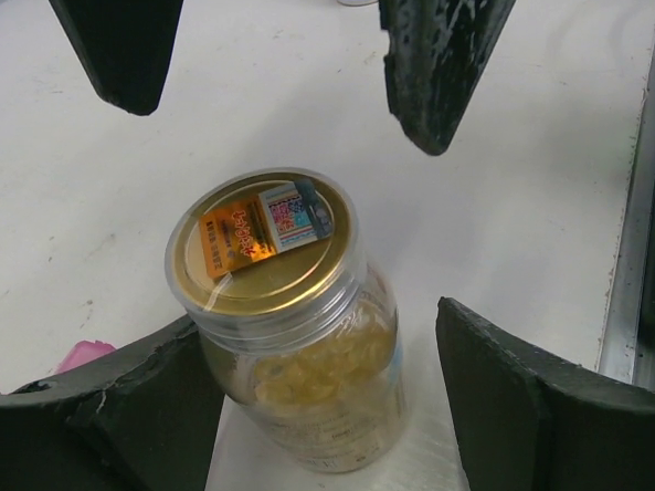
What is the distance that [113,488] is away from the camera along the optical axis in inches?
2.85

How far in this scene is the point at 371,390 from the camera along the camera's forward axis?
4.14 inches

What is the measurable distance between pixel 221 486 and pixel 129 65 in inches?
5.25

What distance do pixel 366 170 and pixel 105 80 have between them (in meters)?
0.15

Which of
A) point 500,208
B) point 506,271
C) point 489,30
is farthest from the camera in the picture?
point 500,208

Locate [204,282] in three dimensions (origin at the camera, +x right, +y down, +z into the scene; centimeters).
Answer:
(-2.3, 0.7, 8.2)

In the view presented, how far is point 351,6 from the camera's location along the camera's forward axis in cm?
36.0

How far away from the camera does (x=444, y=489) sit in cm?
13.4

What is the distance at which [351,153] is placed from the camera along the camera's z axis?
0.24 m

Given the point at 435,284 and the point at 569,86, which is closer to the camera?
the point at 435,284

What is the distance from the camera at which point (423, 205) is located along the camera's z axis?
0.687ft

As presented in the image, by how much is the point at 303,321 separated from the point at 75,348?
130mm

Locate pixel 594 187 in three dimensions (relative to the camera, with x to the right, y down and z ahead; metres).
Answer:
(0.123, -0.027, 0.197)

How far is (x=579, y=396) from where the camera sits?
0.07m

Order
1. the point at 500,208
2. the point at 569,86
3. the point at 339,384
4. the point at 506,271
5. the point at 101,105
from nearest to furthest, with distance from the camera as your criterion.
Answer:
1. the point at 339,384
2. the point at 506,271
3. the point at 500,208
4. the point at 569,86
5. the point at 101,105

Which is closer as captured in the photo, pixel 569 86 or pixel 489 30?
pixel 489 30

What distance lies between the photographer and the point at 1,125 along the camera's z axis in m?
0.34

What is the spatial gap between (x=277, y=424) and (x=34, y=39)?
1.710 ft

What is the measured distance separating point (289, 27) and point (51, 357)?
0.29 meters

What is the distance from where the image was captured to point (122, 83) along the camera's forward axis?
0.11 meters

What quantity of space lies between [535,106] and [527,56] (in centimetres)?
5.2

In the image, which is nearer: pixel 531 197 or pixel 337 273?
pixel 337 273

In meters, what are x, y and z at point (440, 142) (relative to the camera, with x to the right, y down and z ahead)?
(0.016, -0.015, 0.063)
